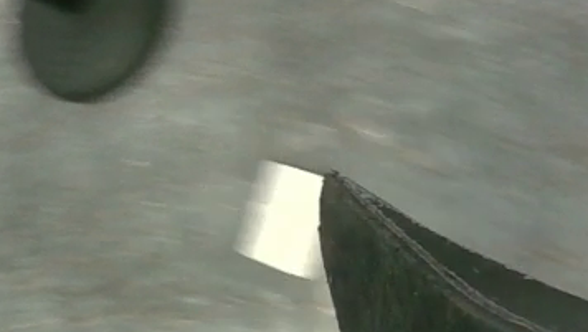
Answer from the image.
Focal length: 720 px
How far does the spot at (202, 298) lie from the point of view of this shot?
Roughly 14.6 inches

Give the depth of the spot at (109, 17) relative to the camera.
Roughly 15.4 inches

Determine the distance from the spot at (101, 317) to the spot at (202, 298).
Roughly 2.5 inches

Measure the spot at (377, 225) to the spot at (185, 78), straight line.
Roughly 11.4 inches

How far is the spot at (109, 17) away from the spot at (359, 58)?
Roughly 5.6 inches

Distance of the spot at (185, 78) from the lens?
Roughly 15.4 inches

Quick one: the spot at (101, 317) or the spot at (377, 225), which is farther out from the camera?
The spot at (101, 317)

